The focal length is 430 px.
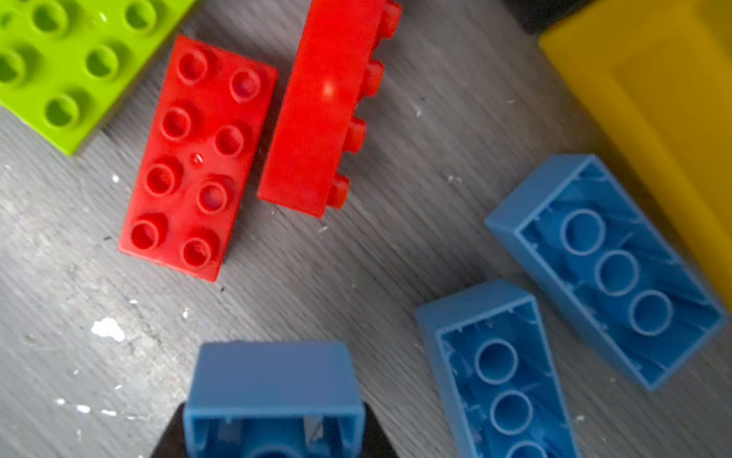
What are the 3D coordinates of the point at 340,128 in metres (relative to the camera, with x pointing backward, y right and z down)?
(-0.115, -0.007, -0.026)

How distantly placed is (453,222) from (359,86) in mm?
63

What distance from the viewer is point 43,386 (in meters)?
0.138

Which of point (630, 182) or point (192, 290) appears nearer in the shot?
point (192, 290)

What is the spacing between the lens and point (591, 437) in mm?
185

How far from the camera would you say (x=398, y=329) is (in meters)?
0.162

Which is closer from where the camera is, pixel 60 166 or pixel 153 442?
pixel 60 166

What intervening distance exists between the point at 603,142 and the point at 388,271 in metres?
0.085

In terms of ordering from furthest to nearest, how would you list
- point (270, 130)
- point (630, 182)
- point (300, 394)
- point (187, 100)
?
point (630, 182) > point (270, 130) > point (187, 100) > point (300, 394)

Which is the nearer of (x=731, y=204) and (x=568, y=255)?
(x=731, y=204)

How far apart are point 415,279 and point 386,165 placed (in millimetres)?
39

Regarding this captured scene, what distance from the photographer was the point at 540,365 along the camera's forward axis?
0.152 meters

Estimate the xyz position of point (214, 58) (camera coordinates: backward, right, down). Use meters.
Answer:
(-0.115, -0.044, -0.046)

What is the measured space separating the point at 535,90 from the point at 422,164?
4.5 centimetres

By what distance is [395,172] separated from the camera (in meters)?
0.152

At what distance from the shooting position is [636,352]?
0.531 feet

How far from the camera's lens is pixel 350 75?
0.113m

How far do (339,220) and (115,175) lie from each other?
7.8 cm

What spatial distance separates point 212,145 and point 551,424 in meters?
0.133

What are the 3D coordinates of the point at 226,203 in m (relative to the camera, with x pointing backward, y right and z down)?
(-0.119, -0.041, -0.007)

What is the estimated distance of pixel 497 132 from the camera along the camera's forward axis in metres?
0.157

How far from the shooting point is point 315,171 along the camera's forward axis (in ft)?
0.380

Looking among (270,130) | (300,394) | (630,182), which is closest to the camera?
(300,394)
